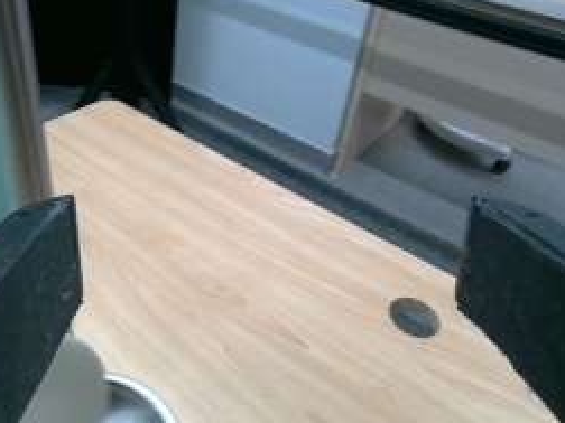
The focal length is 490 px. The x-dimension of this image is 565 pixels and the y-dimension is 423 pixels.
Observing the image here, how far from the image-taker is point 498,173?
1990 mm

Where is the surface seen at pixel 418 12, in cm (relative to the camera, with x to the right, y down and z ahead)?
(27.9, -41.7, 103.2)

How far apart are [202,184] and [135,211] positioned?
0.097m

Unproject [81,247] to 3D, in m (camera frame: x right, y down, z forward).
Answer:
(-0.213, 0.038, 0.497)

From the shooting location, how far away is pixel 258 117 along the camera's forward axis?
1840 mm

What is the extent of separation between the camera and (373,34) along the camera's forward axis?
57.96 inches

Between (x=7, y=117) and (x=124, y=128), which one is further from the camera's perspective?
(x=124, y=128)

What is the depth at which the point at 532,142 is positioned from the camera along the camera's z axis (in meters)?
1.411

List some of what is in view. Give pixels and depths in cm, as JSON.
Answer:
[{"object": "pole", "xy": [12, 57], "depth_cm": 14.1}]

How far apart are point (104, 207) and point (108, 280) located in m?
0.113

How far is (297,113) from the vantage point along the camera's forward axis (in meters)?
1.743

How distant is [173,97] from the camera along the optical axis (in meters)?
2.020

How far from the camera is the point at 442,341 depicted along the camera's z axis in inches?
19.20

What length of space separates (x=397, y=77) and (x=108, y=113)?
1048 mm

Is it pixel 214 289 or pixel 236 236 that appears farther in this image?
pixel 236 236

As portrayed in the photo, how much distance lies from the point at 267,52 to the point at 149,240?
51.27 inches

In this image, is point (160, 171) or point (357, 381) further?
point (160, 171)

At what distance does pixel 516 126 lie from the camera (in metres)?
1.411
